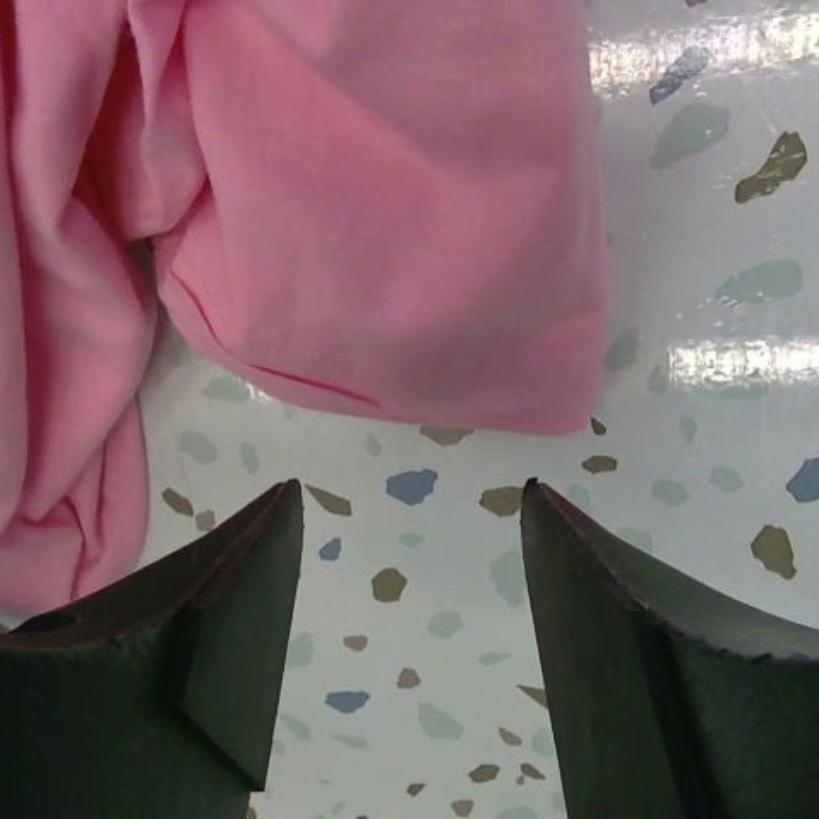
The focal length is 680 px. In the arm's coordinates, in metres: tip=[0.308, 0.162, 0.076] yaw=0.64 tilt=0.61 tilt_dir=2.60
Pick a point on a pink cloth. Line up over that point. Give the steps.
Pink cloth: pixel (358, 177)
Going straight down, the gripper lands at: (451, 436)
Gap right in the picture ~ -0.016 m
Gap up in the picture ~ 0.068 m
Picture right, in the arm's axes = (cos(yaw), sin(yaw)) = (cos(0.64), sin(0.64)) = (0.802, 0.597)
Picture up, in the arm's axes = (-sin(yaw), cos(yaw)) = (-0.597, 0.802)
Move = gap right * picture right + gap up * picture up = -0.016 * (0.802, 0.597) + 0.068 * (-0.597, 0.802) = (-0.053, 0.045) m
New position = tip + move = (0.308, 0.162) + (-0.053, 0.045) = (0.255, 0.207) m
Distance to move = sqrt((-0.053)**2 + 0.045**2) = 0.070 m
Lined up before moving (within 0.02 m)? 0.070 >= 0.02, so no
